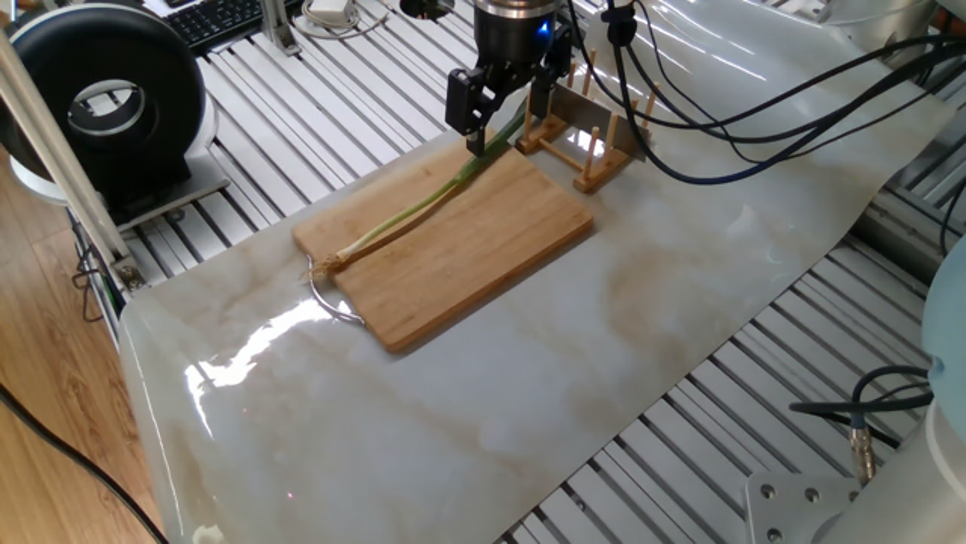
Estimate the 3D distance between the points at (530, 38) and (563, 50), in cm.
9.5
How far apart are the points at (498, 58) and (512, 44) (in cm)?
2.8
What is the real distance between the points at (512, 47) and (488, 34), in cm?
2.5
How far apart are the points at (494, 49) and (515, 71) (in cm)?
3.8
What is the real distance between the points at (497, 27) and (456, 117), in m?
0.098
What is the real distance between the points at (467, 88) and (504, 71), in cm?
4.8
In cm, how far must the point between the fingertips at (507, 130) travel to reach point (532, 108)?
4.2
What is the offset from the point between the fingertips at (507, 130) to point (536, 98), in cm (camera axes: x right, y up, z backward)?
3.1, 3.4, -0.2
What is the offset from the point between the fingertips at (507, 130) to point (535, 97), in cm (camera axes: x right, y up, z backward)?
2.9, 3.6, -0.3
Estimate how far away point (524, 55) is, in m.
0.628
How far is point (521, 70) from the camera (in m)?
0.675
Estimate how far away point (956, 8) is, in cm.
35.9
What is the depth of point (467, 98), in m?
0.645
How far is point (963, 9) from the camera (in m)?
0.354
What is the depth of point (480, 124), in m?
0.682
